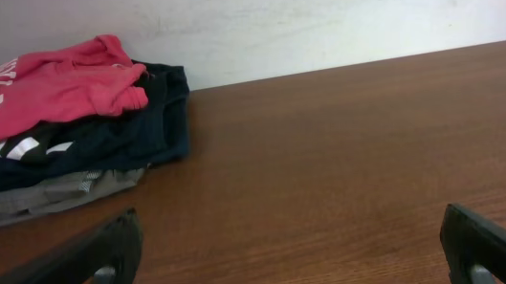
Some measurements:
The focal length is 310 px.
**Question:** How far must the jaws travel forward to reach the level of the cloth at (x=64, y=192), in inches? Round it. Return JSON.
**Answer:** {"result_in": 8}

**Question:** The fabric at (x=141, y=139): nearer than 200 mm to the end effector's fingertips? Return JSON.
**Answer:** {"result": false}

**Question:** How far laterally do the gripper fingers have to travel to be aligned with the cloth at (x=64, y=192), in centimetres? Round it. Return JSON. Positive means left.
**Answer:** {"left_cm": 26}

